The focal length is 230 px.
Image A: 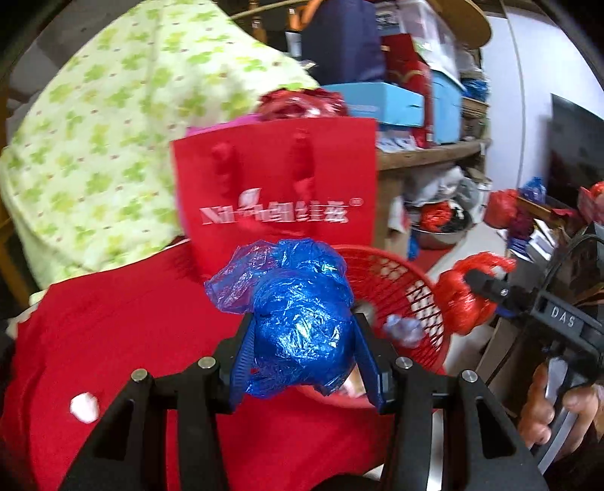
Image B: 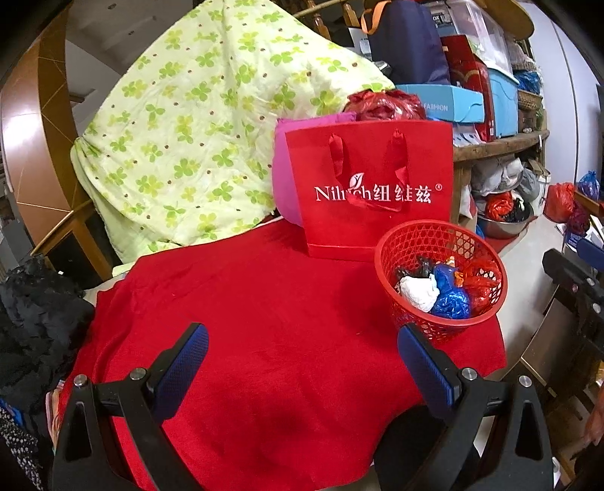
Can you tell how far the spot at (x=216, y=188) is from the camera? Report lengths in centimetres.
98.6
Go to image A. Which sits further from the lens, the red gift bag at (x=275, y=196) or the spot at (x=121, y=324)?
spot at (x=121, y=324)
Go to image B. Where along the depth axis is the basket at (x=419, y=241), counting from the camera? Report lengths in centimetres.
42.4
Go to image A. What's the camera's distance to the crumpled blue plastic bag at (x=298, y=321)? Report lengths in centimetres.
10.3
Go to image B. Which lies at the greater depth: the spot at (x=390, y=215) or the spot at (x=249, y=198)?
spot at (x=249, y=198)
